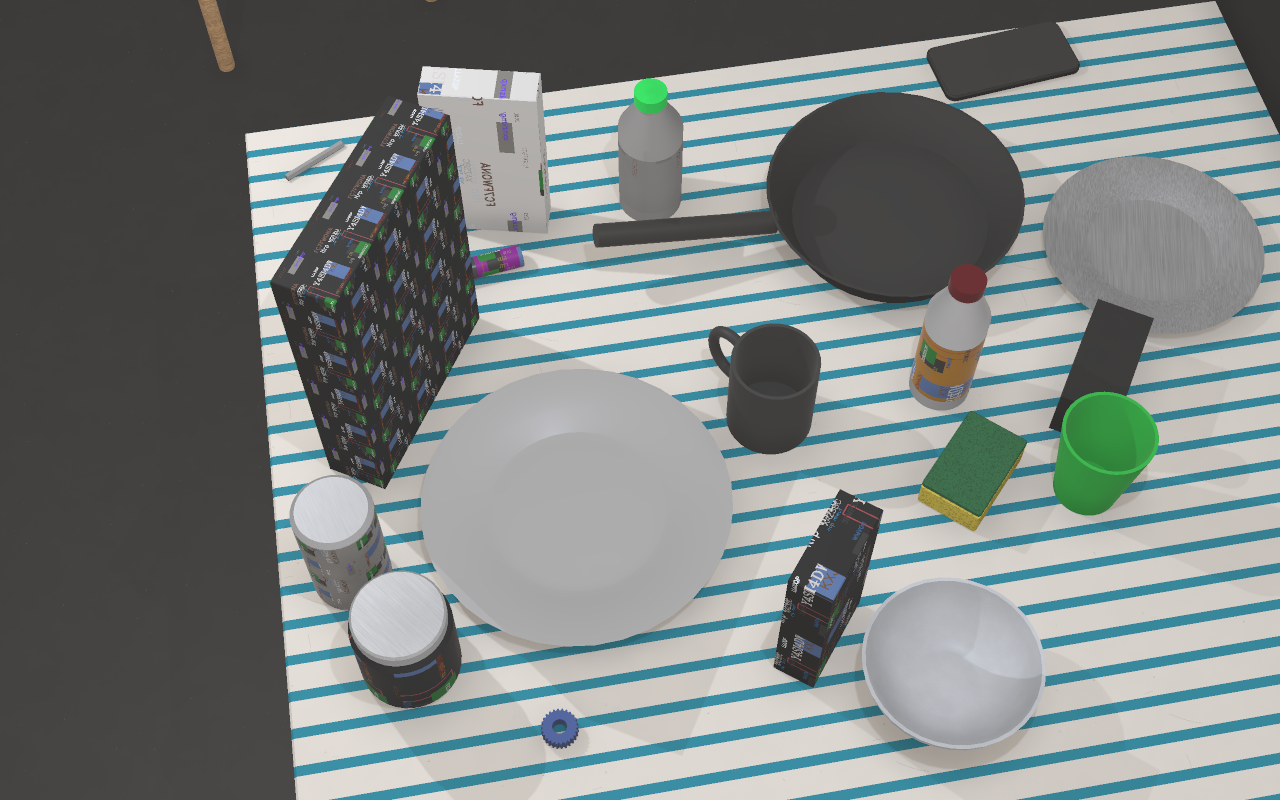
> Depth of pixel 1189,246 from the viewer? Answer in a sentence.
That's 1.61 m.
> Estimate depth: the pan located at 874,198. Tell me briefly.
Roughly 1.64 m.
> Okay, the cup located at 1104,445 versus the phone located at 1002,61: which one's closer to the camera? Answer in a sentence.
The closer one is the cup.
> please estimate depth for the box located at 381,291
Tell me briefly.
About 1.32 m from the camera.
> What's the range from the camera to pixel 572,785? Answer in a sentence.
Its depth is about 1.34 m.
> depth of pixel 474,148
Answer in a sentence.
Pixel 474,148 sits about 1.52 m away.
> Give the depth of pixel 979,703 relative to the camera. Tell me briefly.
1.37 m or so.
